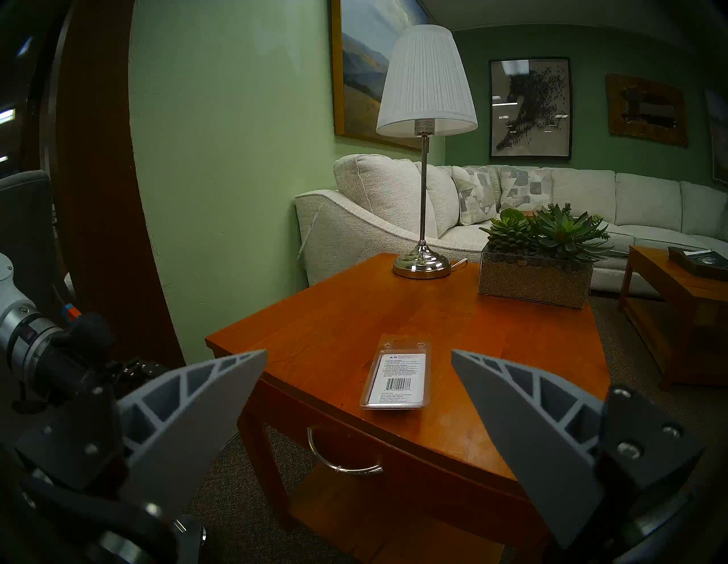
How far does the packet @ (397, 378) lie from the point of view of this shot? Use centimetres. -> About 31 cm
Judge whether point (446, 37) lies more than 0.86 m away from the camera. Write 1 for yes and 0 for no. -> 0
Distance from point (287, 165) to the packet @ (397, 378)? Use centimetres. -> About 97 cm
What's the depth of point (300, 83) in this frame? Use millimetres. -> About 1026 mm
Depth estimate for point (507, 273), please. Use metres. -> About 0.52 m
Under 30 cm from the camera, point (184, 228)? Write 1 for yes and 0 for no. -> 0
